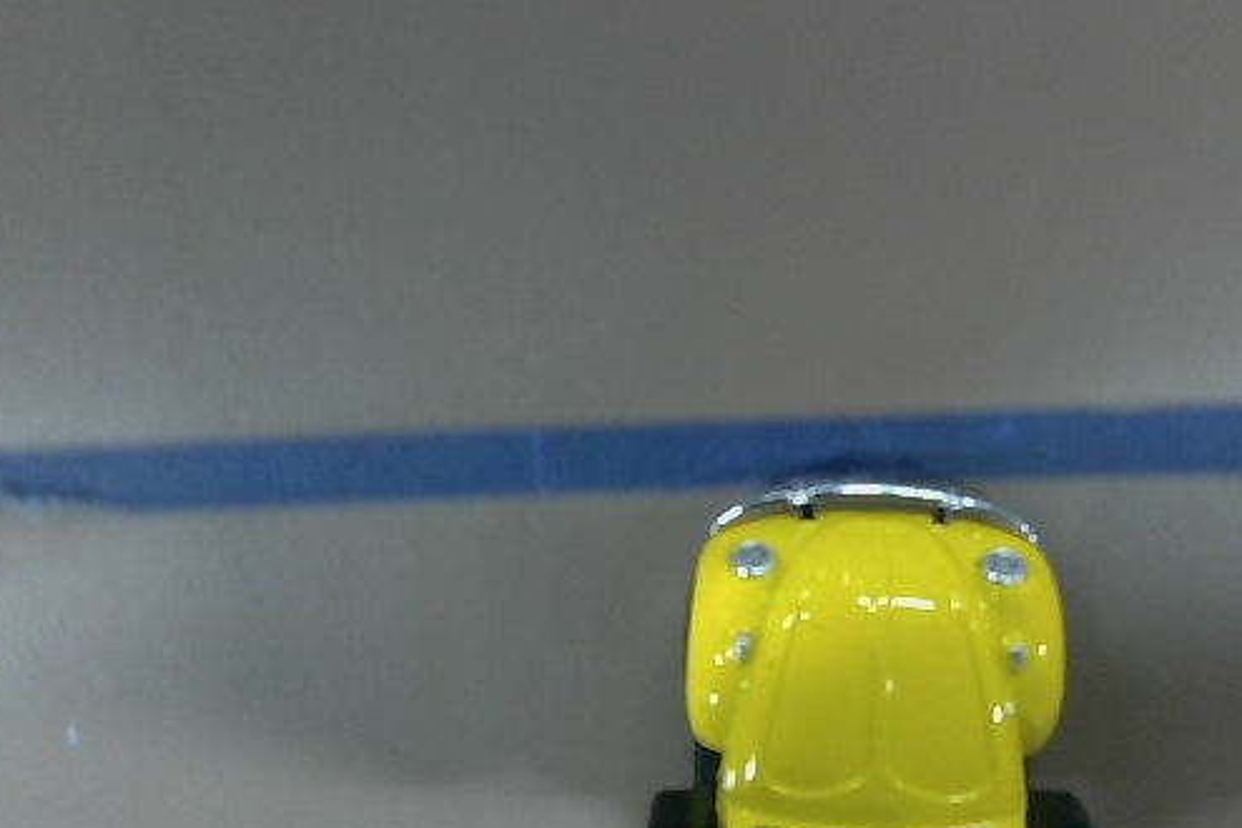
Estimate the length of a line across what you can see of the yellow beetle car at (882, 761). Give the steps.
Real span: about 3.8 cm
Endpoints: (713, 761), (1024, 761)
Span in pixels = 1024 - 713 = 311 px
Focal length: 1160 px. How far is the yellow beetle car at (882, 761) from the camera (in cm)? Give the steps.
Distance = focal length * real span / span in pixels = 1160 * 3.8 / 311 = 14.2 cm
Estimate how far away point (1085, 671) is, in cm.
16.7
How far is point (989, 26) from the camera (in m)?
0.15
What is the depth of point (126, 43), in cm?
15.2
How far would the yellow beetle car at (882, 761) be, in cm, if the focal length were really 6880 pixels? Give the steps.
Distance = focal length * real span / span in pixels = 6880 * 3.8 / 311 = 84.1 cm
